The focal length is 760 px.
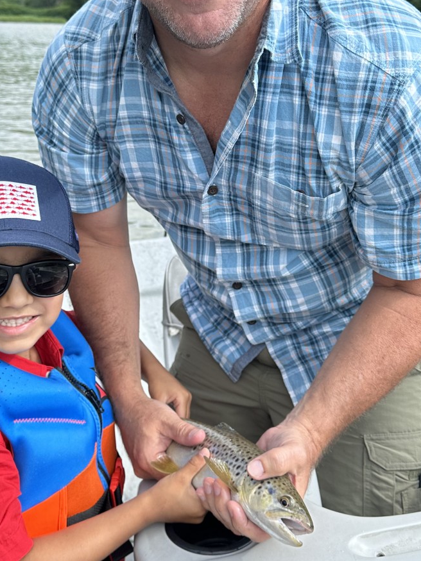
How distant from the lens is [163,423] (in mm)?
2113

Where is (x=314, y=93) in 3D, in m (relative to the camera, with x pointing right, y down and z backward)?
(0.27, -0.49, -1.98)

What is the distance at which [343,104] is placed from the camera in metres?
1.94

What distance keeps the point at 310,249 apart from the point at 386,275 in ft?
0.80

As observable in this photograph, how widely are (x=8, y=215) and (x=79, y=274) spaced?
81cm

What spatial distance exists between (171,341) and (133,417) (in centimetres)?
143

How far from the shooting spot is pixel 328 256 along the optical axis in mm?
2288

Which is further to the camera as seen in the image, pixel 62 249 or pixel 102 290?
pixel 102 290

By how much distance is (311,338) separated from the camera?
2390 mm

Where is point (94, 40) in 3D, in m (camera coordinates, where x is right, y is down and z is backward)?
(-0.35, -0.73, -2.27)

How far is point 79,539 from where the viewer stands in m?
1.73

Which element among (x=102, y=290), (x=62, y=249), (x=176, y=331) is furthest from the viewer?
(x=176, y=331)

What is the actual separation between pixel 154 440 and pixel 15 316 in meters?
0.58

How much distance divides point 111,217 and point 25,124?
517 inches

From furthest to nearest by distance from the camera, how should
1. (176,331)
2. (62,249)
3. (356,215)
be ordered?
(176,331), (356,215), (62,249)

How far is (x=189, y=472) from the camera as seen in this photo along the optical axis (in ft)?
6.01

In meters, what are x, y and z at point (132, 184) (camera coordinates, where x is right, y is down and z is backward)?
(-0.25, -0.31, -2.39)

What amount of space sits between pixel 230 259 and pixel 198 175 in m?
0.29

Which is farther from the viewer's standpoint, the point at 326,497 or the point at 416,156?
the point at 326,497

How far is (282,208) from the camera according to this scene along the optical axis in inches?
84.3

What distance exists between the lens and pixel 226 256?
232 centimetres

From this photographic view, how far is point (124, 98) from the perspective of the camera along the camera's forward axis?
2232mm

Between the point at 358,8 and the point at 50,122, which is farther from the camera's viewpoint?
the point at 50,122
